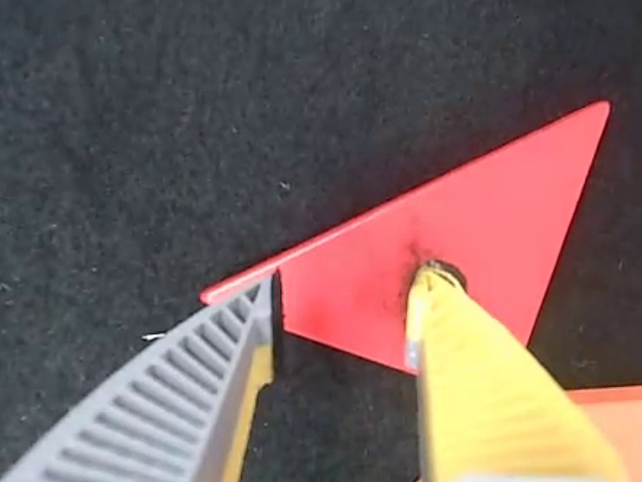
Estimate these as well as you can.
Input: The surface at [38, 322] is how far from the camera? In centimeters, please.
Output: 14.7
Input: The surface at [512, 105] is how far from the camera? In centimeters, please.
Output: 14.5
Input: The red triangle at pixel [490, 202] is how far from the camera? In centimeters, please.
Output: 14.6
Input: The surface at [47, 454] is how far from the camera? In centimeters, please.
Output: 8.8
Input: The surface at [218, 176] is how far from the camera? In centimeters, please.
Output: 14.5
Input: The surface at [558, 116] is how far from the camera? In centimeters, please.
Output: 14.6
